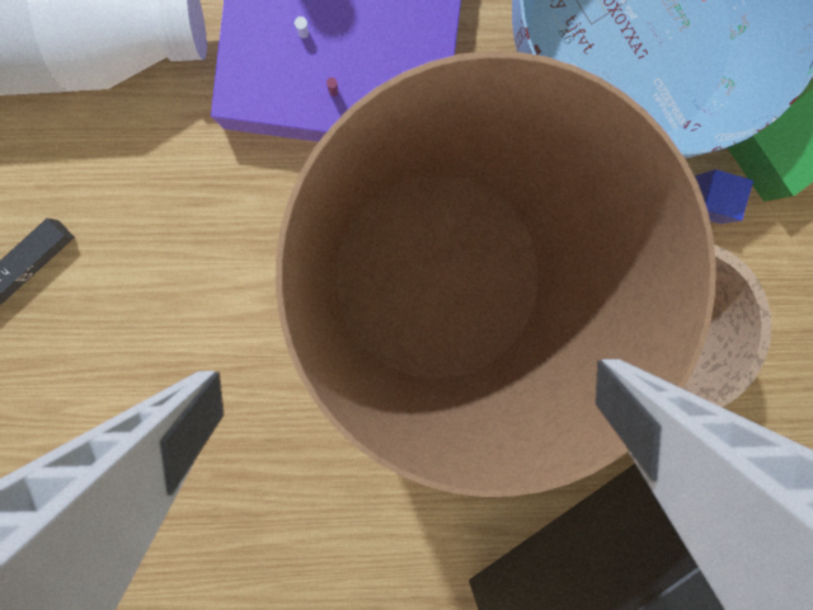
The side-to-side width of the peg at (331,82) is 0.5 cm.
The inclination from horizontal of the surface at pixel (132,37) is 44°.
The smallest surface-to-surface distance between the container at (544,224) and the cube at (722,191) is 7.4 cm.
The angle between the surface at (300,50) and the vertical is 90°.
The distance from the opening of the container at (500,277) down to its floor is 14.3 cm.
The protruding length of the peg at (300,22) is 1.0 cm.
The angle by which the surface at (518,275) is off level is 0°.
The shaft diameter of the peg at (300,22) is 0.5 cm.
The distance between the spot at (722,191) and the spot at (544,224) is 8.7 cm.
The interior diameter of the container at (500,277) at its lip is 10.7 cm.
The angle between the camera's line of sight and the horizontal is 86°.
